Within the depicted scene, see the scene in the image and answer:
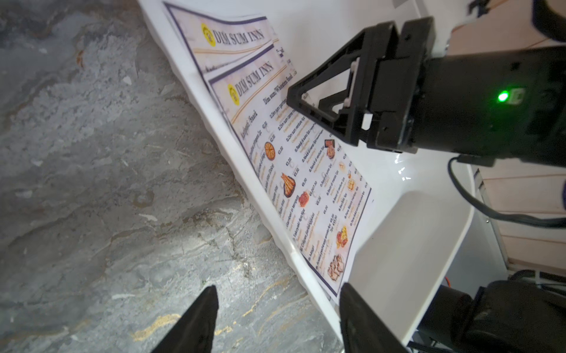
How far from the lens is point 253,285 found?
7.39 inches

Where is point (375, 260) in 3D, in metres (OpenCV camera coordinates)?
(0.114, 0.088, 0.234)

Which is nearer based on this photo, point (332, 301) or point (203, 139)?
point (332, 301)

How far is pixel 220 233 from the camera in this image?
6.93 inches

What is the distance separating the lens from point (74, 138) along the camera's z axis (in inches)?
5.32

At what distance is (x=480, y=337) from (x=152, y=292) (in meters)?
0.308

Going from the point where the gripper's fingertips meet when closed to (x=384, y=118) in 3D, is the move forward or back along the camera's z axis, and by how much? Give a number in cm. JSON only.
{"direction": "forward", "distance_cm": 2.4}

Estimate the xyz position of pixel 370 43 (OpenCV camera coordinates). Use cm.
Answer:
(5.7, -7.8, 12.1)

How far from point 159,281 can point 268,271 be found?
0.093 metres

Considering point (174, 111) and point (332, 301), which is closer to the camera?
point (332, 301)

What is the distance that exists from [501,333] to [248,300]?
240 mm

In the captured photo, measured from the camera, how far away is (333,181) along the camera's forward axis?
224 mm

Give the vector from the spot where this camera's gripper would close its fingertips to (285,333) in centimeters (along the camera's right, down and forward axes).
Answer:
(0.8, 9.5, 10.5)

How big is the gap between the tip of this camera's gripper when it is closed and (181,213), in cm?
10.7

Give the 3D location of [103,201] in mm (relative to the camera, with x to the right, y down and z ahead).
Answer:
(-124, 14, 141)

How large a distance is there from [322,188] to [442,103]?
12.2 cm

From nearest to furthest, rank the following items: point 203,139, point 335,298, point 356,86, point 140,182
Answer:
1. point 335,298
2. point 356,86
3. point 140,182
4. point 203,139

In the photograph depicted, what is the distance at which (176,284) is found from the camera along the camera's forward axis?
159 millimetres

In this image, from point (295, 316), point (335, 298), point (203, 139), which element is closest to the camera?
point (335, 298)

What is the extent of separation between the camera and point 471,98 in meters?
0.107

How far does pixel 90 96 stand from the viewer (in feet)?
0.458

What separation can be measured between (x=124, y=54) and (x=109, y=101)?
36 millimetres

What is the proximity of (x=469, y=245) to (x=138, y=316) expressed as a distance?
1.694 feet

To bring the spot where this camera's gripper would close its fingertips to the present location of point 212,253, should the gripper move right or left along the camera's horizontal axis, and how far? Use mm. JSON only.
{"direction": "left", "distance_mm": 57}

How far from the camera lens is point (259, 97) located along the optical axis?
177mm

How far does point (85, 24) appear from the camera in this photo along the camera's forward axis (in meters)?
0.140

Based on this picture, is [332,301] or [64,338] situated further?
[64,338]
